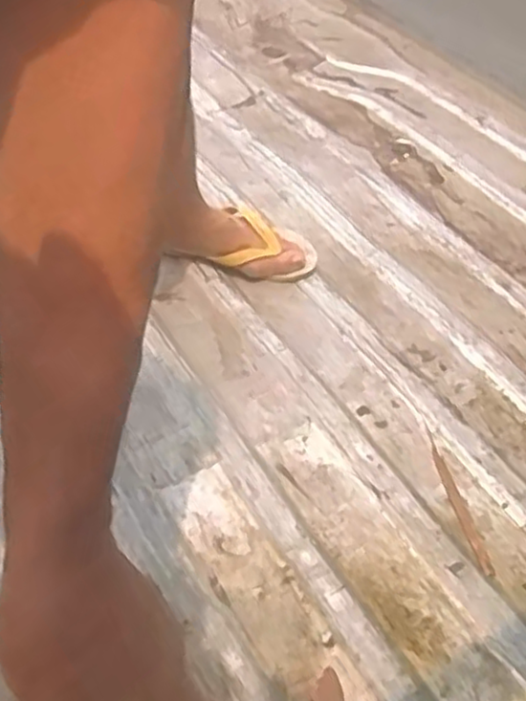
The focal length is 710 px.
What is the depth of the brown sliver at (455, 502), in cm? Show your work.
Edges: (425, 428), (492, 577)
True size ≈ 18.2 cm
Apparent size = √((492 − 425)² + (577 − 428)²) = 163 px
Depth = focal length × true size ÷ apparent size = 710 × 18.2 ÷ 163 = 79.3 cm
